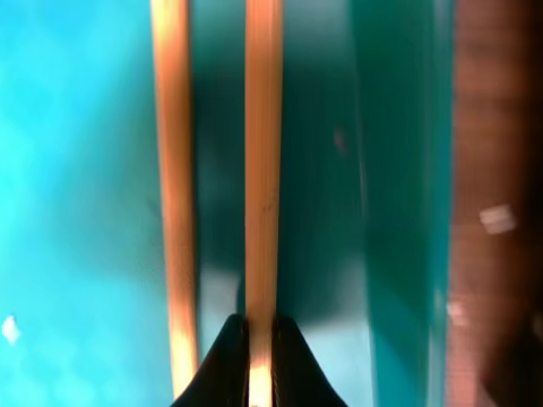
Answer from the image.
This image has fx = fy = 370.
Guess how far the spot at column 54, row 78 is from the lens.
8.4cm

How much distance separates the camera from the spot at column 477, row 353?
10.1cm

Who is nearer to the camera, the spot at column 103, row 109 or the spot at column 169, row 373?
the spot at column 103, row 109

Give me the range from the camera to the spot at column 389, row 257.
9.3cm

